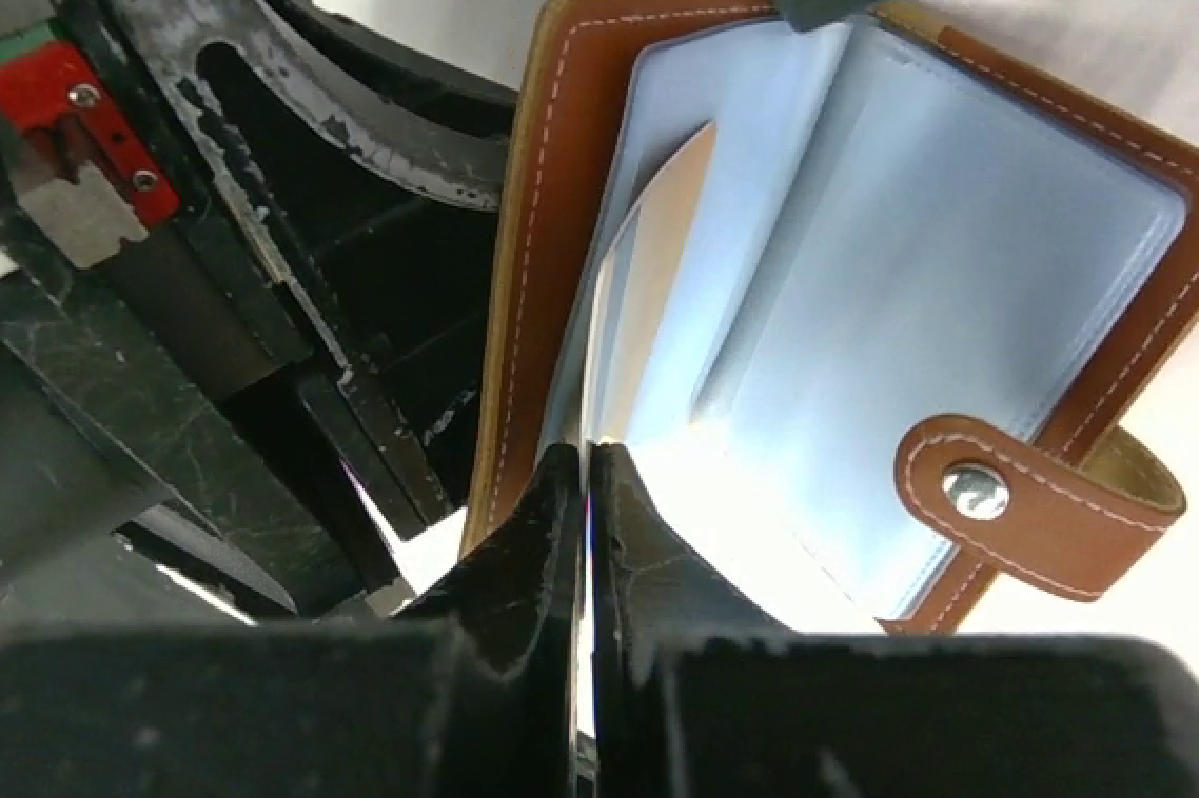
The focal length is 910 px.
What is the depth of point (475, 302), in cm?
14.5
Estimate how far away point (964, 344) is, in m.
0.16
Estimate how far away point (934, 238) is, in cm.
15.7
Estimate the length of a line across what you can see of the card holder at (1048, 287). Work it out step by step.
Physical span ≈ 10.4 cm
Edges: (812, 551), (924, 18)
Span in pixels = √((924 − 812)² + (551 − 18)²) = 545 px
